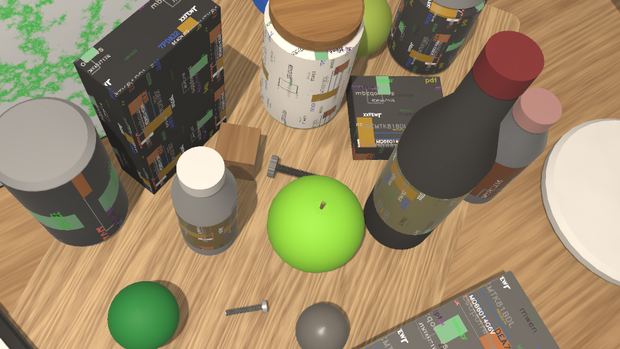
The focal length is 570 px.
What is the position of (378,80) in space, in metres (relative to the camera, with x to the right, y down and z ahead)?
(0.062, -0.085, 0.511)

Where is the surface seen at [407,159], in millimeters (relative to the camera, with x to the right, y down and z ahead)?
(62, -9, 361)

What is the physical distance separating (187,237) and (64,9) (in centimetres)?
55.2

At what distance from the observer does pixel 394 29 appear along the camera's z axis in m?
0.530

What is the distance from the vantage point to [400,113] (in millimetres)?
499

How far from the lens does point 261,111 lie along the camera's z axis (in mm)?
515

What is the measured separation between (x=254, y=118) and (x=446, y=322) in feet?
0.784

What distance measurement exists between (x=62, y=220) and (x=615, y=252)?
439 mm

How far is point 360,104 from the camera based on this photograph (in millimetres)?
498

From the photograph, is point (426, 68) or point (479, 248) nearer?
point (479, 248)

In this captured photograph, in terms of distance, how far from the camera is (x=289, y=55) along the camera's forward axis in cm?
41.6

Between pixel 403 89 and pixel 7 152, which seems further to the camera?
pixel 403 89

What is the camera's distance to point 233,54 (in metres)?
0.538

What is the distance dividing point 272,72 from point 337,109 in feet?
0.275

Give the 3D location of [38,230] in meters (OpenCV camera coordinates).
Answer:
(-0.216, 0.044, 0.451)

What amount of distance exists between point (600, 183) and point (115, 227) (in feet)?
1.370

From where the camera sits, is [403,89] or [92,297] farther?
[403,89]

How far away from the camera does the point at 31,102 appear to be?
35.9 cm

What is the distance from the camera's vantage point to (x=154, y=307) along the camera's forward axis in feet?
1.274

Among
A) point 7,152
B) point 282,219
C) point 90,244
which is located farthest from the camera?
point 90,244

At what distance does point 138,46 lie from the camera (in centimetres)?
34.8

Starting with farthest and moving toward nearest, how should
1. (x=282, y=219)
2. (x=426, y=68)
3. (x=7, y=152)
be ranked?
(x=426, y=68)
(x=282, y=219)
(x=7, y=152)

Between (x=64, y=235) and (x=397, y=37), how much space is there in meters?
0.333
